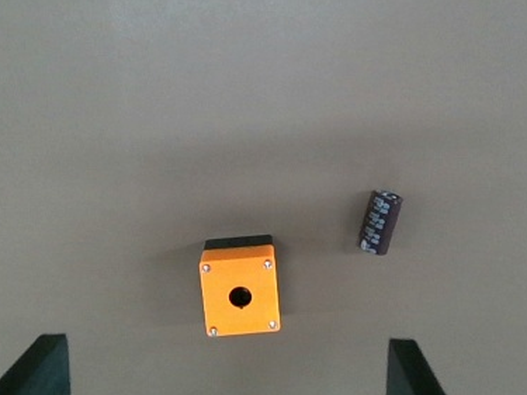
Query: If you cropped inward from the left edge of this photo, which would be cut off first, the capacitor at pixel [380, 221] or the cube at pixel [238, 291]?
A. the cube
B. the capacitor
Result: A. the cube
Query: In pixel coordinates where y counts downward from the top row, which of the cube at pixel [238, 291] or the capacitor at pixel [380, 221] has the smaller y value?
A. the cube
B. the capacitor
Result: B. the capacitor
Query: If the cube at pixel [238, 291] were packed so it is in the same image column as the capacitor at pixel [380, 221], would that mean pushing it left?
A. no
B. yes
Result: A. no
